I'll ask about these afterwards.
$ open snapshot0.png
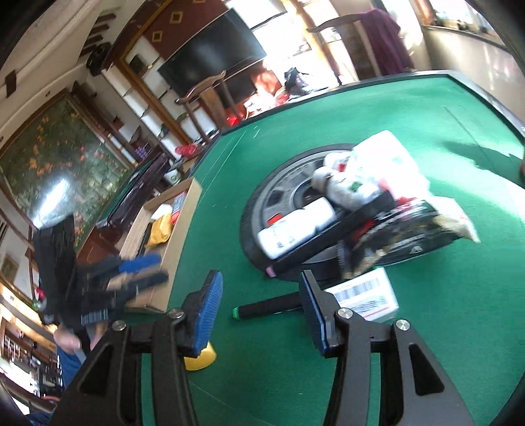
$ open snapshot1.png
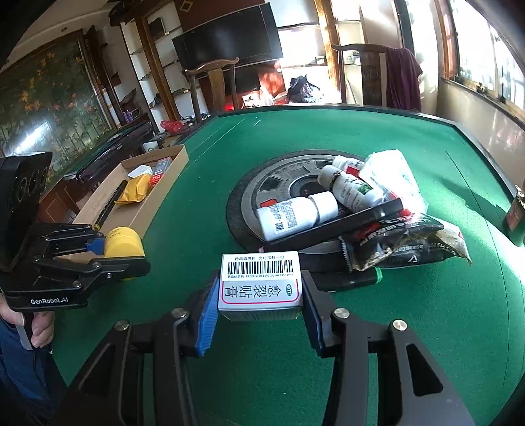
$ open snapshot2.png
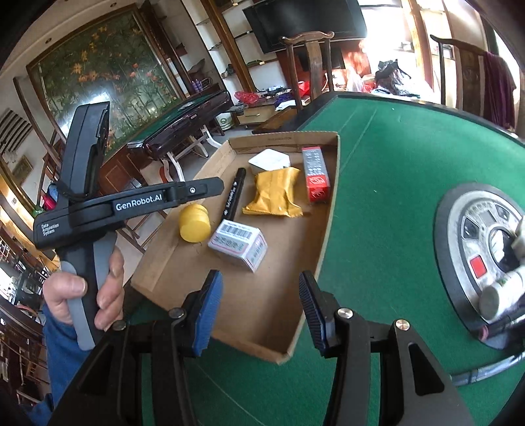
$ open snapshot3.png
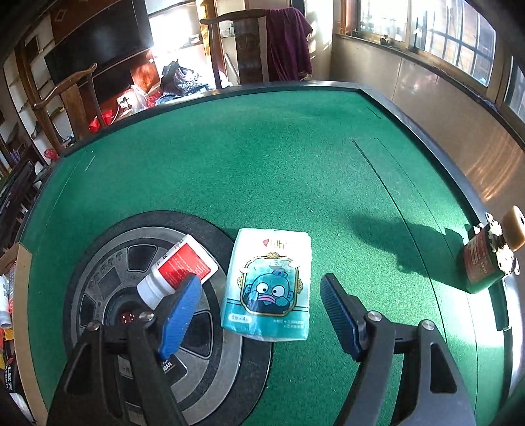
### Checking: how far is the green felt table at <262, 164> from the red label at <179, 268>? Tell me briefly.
Just about 15.0 centimetres.

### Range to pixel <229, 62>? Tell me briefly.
About 143.8 centimetres.

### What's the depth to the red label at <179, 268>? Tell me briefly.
Depth: 12.3 centimetres.

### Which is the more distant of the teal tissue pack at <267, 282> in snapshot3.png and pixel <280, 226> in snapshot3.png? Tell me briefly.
Pixel <280, 226> in snapshot3.png sits farther back.

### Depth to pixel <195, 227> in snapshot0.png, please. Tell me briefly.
Maybe 37.7 centimetres.

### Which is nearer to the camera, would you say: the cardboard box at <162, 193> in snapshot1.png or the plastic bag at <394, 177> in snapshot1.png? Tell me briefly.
The plastic bag is nearer.

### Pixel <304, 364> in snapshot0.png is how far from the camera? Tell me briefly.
13.8 centimetres.

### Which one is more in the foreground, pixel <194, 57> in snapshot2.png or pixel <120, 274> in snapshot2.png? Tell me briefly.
I'd say pixel <120, 274> in snapshot2.png.

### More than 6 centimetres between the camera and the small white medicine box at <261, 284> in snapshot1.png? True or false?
true

